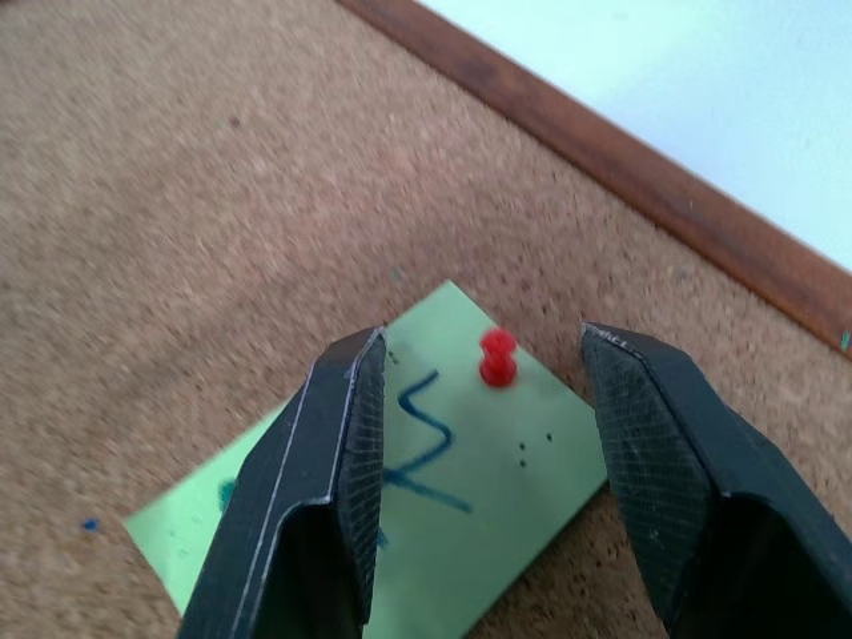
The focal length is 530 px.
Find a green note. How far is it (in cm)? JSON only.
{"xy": [400, 513], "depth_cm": 9.1}
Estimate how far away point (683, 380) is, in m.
0.075
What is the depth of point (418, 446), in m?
0.098
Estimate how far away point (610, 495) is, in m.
0.092
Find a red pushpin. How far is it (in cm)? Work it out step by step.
Location: (497, 360)
Opposite edges: (498, 326), (498, 388)
Apparent size = 388 - 326 = 62 px
Actual size ≈ 1.3 cm
Depth = focal length × actual size / apparent size = 530 × 1.3 / 62 = 11.1 cm
